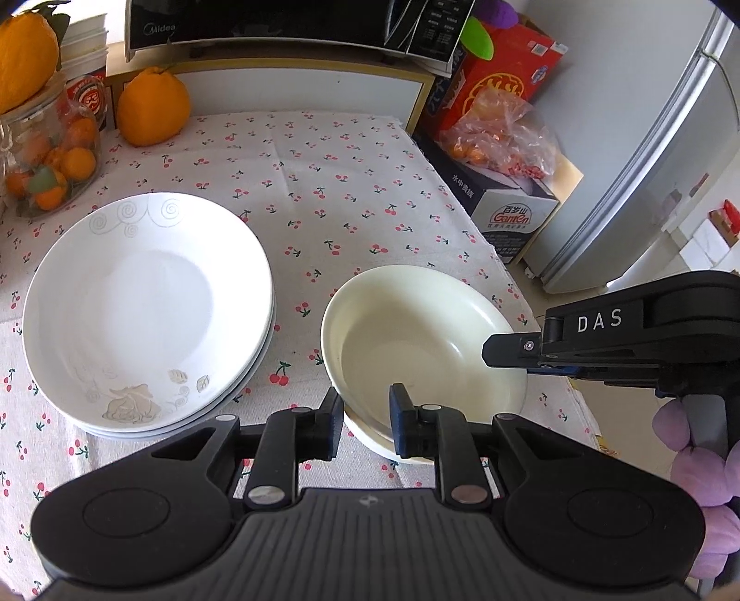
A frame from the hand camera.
[request] Can you tell how far the microwave near x=287, y=23 is from the camera?
[reply] 11.4 inches
[request] how far away is pixel x=249, y=440 from the microwave near x=287, y=23
[reply] 17.1 inches
[request] What distance is the cream bowl near x=416, y=333 from the camera at?
[reply] 7.9 inches
